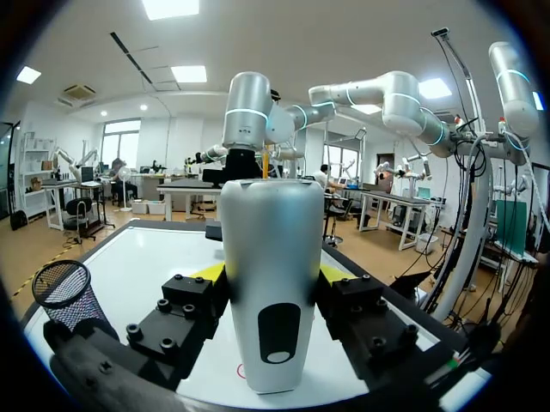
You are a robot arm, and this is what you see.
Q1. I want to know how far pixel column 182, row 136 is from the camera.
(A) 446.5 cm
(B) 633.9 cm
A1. A

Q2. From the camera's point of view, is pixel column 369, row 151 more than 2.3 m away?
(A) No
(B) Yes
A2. B

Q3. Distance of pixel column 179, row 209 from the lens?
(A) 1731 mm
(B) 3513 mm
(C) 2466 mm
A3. B

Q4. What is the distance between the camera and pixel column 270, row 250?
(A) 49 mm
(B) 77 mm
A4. B

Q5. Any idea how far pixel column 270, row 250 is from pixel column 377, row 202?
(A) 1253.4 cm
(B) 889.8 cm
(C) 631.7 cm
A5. C

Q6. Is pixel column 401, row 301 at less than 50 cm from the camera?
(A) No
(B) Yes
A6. B

